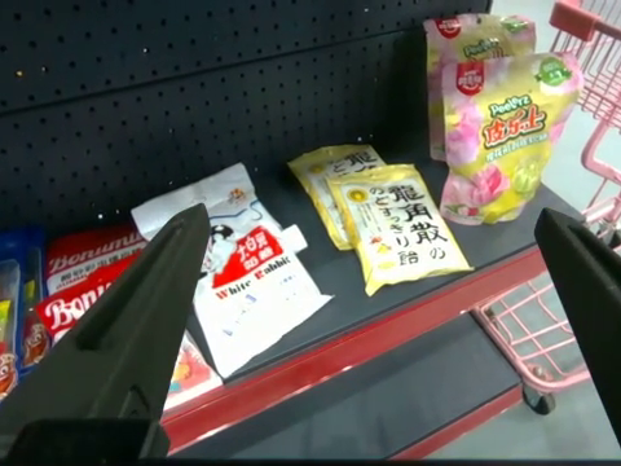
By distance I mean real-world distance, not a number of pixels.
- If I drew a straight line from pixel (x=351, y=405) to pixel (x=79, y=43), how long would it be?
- 68.6 cm
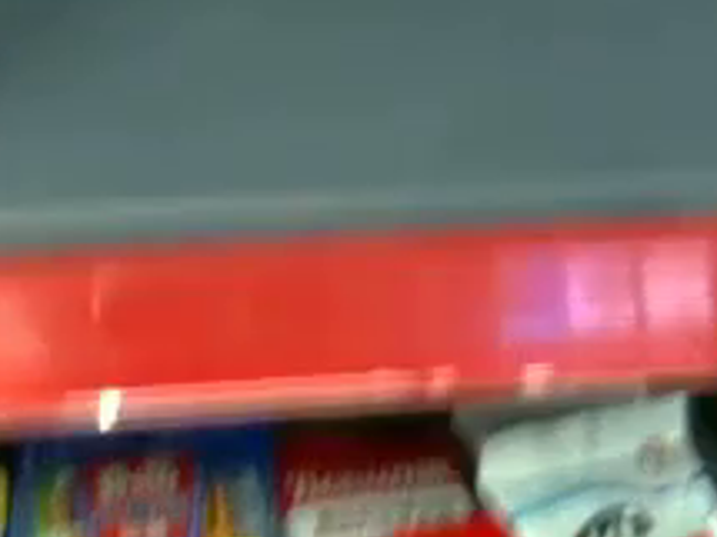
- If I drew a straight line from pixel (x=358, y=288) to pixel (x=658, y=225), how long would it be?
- 7.5 cm
